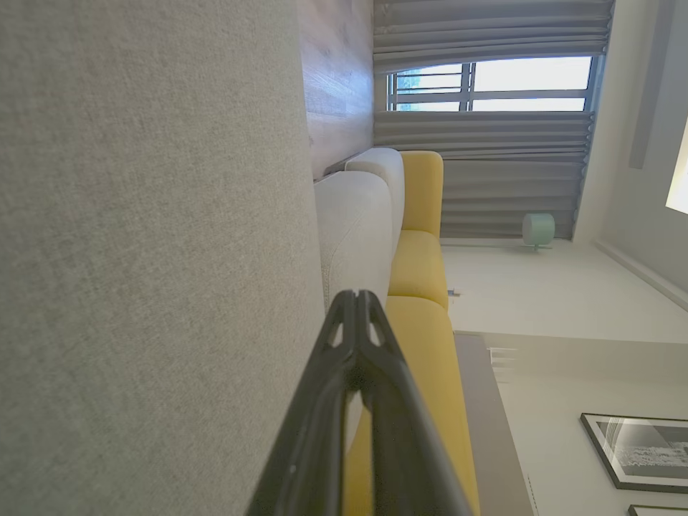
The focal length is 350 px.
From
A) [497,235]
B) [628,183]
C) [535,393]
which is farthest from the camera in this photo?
[497,235]

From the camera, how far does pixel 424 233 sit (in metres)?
2.71

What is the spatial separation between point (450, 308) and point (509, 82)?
2.38 metres

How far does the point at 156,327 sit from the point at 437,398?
1089 millimetres

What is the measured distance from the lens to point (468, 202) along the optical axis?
354.1 centimetres

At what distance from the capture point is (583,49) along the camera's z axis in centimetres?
293.2

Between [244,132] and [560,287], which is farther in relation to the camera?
[560,287]

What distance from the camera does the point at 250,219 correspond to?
0.23m

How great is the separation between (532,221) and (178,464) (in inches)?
131.12

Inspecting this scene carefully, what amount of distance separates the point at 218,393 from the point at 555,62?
3.99m

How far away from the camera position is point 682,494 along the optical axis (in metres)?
1.24

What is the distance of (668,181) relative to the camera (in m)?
2.49

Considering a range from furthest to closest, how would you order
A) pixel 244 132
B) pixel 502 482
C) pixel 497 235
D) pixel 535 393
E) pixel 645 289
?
pixel 497 235 > pixel 645 289 > pixel 535 393 > pixel 502 482 > pixel 244 132

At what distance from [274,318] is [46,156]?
0.608 ft

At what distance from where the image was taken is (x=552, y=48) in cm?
298.2

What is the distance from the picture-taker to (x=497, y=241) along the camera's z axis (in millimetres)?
3505

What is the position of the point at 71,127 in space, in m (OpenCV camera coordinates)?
(-0.086, -0.041, 0.111)

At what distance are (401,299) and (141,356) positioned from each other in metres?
1.64

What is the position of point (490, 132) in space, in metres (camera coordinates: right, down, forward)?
(1.387, -1.192, 3.303)

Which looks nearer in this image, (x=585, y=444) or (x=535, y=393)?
(x=585, y=444)

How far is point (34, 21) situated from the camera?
9.9 centimetres

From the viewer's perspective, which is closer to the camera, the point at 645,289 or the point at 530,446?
the point at 530,446

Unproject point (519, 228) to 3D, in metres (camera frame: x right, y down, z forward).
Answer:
(1.797, -0.305, 3.526)
